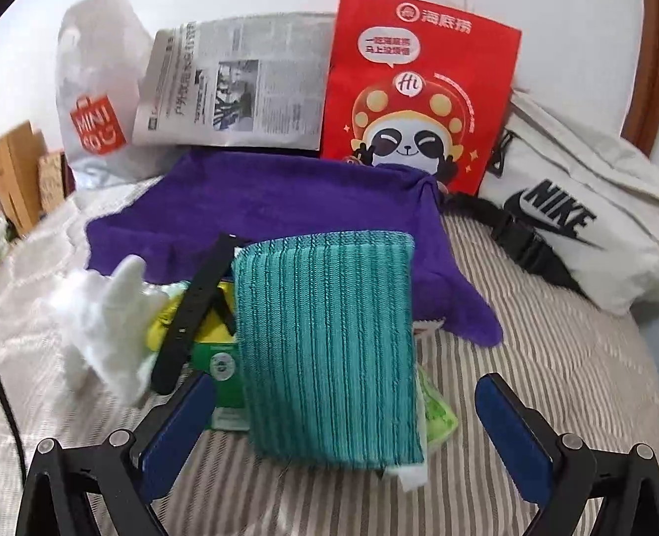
Does the camera see pixel (475, 315) at a greater distance than pixel (511, 140)?
No

Please report the distance between the lens and pixel (172, 157). Reply in plain English.
From the viewpoint of this photo, pixel (172, 157) is 41.5 cm away.

Depth to pixel (463, 104), please. Reply in plain English.
The camera sees pixel (463, 104) at a depth of 31.8 cm.

Which one's further back, pixel (343, 210) or pixel (287, 330)? Reply in plain English.
As for pixel (343, 210) and pixel (287, 330), the farther away is pixel (343, 210).

Work out how far pixel (198, 116) is from the camera's viewpoint. Reply in plain English.
Pixel (198, 116) appears at a camera distance of 36.5 cm.

How distant is pixel (172, 157) from pixel (287, 330)? Reply in plain English.
Pixel (287, 330) and pixel (172, 157) are 41.5 cm apart.

